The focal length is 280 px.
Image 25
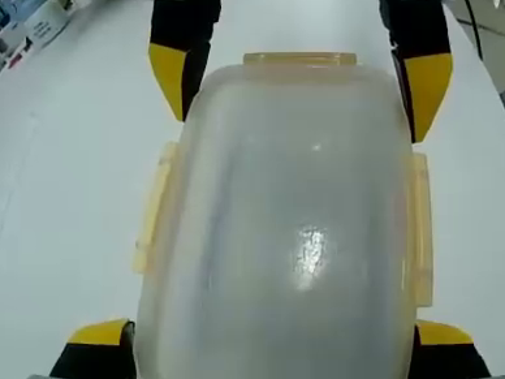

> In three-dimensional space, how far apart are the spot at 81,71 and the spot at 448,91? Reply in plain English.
A string stretched from the spot at 81,71 to the spot at 448,91 would measure 466 millimeters.
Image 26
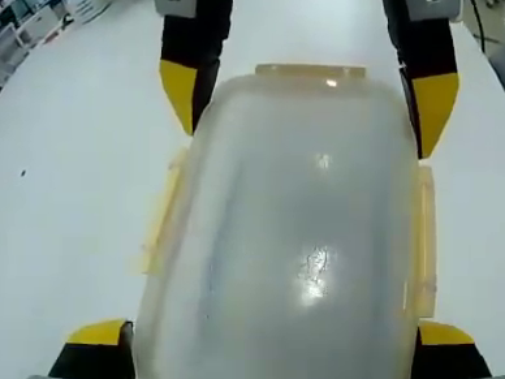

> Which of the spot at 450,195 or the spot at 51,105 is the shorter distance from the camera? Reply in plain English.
Of the spot at 450,195 and the spot at 51,105, the camera is closer to the spot at 450,195.
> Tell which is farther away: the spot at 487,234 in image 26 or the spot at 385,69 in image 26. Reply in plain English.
Given the spot at 487,234 in image 26 and the spot at 385,69 in image 26, the farther one from the lens is the spot at 385,69 in image 26.
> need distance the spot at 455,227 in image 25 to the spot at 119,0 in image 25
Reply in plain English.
The estimated distance from the spot at 119,0 in image 25 to the spot at 455,227 in image 25 is 672 millimeters.
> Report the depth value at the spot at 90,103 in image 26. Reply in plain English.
The camera is separated from the spot at 90,103 in image 26 by 310 millimeters.
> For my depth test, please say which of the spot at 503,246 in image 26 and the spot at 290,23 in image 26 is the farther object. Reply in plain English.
Out of the spot at 503,246 in image 26 and the spot at 290,23 in image 26, the one further from the camera is the spot at 290,23 in image 26.
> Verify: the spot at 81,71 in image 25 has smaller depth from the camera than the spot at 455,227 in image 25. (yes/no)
no
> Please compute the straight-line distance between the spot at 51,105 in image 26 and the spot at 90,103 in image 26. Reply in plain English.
A straight line from the spot at 51,105 in image 26 to the spot at 90,103 in image 26 would be 127 millimeters long.
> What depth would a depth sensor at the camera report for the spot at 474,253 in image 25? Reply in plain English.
In camera coordinates, the spot at 474,253 in image 25 has a depth of 137 millimeters.
